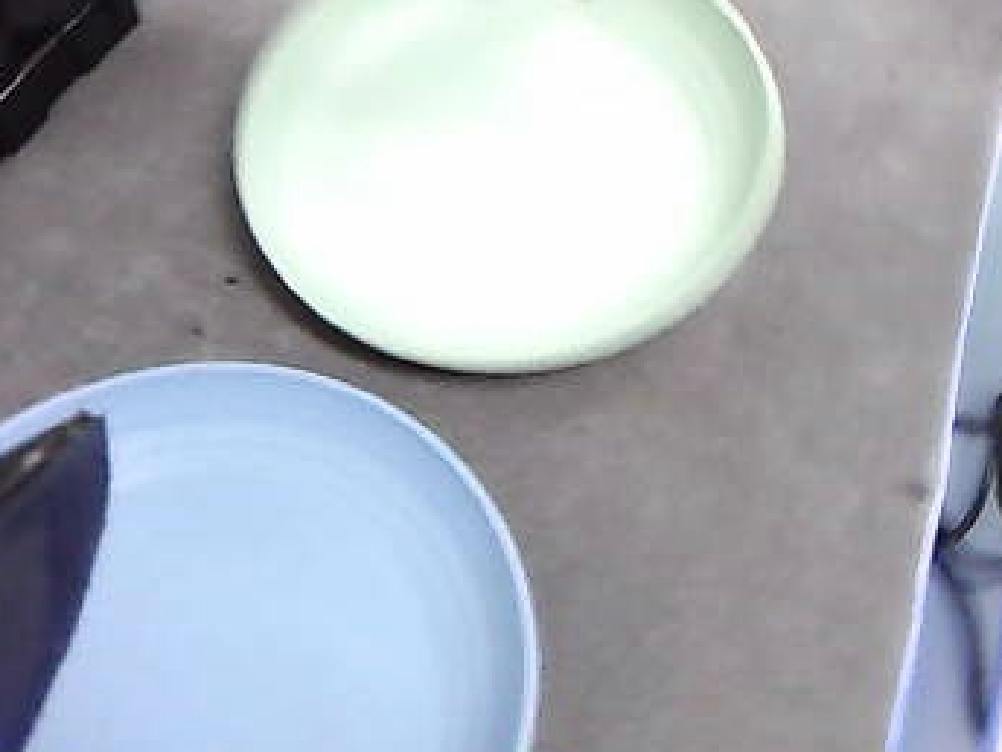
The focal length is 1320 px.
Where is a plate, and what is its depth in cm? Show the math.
Position in the image: (505, 167)
Opposite edges: (234, 147), (782, 147)
Size in the image = 782 - 234 = 548 px
True size ~ 21.1 cm
Depth = focal length * true size / size in the image = 1320 * 21.1 / 548 = 50.8 cm
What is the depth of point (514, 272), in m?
0.486
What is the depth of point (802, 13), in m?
0.596
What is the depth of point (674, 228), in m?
0.503
